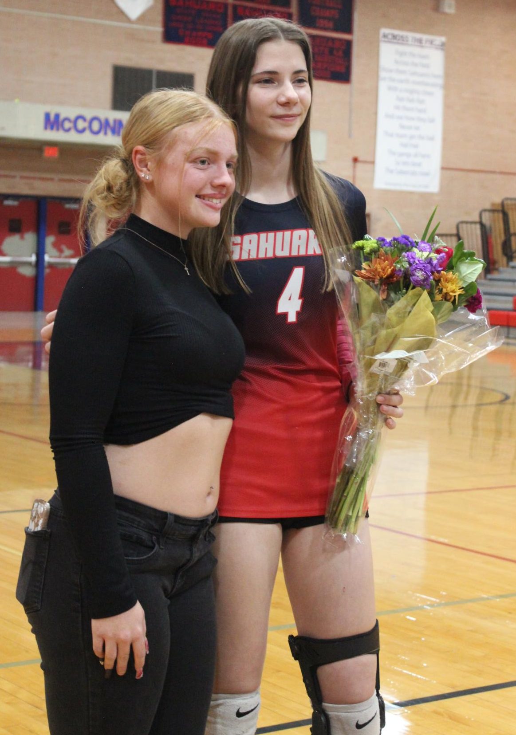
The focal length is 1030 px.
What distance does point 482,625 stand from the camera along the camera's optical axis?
10.8 feet

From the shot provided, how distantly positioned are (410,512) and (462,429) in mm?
2510

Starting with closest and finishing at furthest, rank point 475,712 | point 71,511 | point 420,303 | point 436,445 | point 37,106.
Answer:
1. point 71,511
2. point 420,303
3. point 475,712
4. point 436,445
5. point 37,106

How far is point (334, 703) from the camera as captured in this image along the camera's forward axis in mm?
1841

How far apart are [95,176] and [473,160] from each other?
54.1 ft

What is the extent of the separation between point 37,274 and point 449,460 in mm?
10304

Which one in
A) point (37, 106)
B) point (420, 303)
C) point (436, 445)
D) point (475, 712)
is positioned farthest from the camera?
point (37, 106)

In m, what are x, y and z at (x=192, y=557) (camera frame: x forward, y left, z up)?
(1.57, 0.10, -0.29)

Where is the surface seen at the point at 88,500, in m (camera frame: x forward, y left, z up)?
(1.44, 0.24, -0.19)

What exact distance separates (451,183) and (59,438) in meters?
16.4

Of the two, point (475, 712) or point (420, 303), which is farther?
point (475, 712)

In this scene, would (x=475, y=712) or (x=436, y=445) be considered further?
(x=436, y=445)

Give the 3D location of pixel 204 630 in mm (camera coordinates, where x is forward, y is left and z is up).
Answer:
(1589, 83, -406)

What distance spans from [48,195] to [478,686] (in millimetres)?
13149

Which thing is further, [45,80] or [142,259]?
[45,80]

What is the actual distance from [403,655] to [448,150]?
15054 mm

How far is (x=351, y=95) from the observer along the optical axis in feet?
53.2

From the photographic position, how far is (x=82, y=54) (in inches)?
567

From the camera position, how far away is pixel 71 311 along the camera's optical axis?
56.8 inches

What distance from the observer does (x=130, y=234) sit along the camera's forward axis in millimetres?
1601

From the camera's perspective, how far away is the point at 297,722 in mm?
2531

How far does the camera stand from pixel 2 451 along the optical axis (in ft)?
19.2

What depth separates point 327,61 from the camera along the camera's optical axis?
15883mm
